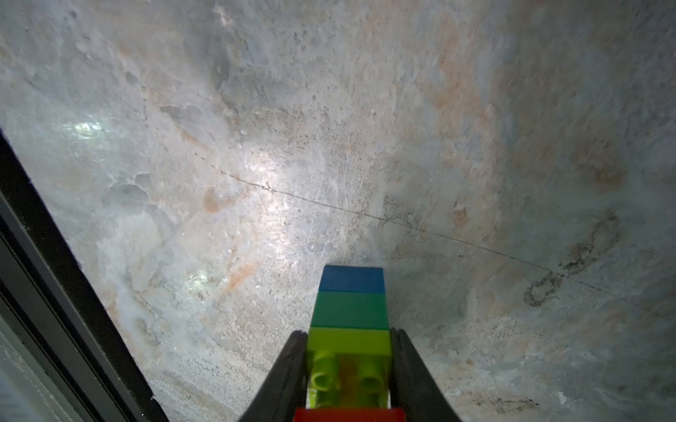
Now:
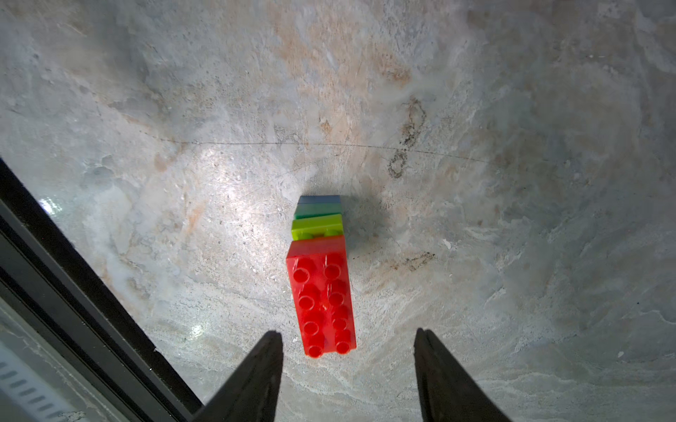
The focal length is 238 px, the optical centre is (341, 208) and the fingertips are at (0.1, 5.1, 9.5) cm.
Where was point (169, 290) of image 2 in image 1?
[184, 344]
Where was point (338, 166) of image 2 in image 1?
[455, 270]
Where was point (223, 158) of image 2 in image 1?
[299, 217]
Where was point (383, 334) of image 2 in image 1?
out of view
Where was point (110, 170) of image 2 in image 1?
[144, 192]
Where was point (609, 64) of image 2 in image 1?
out of view
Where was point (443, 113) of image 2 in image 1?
[647, 244]
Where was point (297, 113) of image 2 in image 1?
[425, 188]
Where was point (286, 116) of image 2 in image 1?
[407, 187]
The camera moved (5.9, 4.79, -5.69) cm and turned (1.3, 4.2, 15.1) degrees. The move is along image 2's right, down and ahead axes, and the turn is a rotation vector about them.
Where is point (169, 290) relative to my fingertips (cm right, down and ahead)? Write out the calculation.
Match in image 1: (184, 344)
Lens distortion: small
Corrected for the turn = (184, 344) rotated by (-1.3, -4.2, -15.1) degrees = (200, 399)
Shift in y = 399 − 290 = 109 px
Pixels from centre = 399 − 208 = 191 px
Depth = (focal length × move down − pixels from centre × move ahead) ÷ shift = (238 × 4.79 − 191 × (-5.69)) ÷ 109 = (1140.02 − (-1086.79)) ÷ 109 = 2226.81 ÷ 109 = 20.4 cm
Right of the camera ≈ -14.8 cm
Down from the camera ≈ 6.6 cm
Offset = (right, down, depth) − fingertips = (-14.8, 6.6, 20.4) − (0.1, 5.1, 9.5) = (-14.9, 1.5, 10.9) cm
Between the fingers? no
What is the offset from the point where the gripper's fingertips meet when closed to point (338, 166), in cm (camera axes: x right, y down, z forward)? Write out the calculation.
Match in image 1: (455, 270)
Lens distortion: small
Corrected for the turn = (455, 270) rotated by (-1.3, -4.2, -15.1) degrees = (447, 245)
Shift in x = 447 − 338 = 109 px
Pixels from centre = 447 − 341 = 106 px
Depth = (focal length × move right − pixels from centre × move ahead) ÷ shift = (238 × 5.9 − 106 × (-5.69)) ÷ 109 = (1404.2 − (-603.14)) ÷ 109 = 2007.34 ÷ 109 = 18.4 cm
Right of the camera ≈ -0.3 cm
Down from the camera ≈ -3.0 cm
Offset = (right, down, depth) − fingertips = (-0.3, -3.0, 18.4) − (0.1, 5.1, 9.5) = (-0.4, -8.1, 8.9) cm
Between the fingers? no
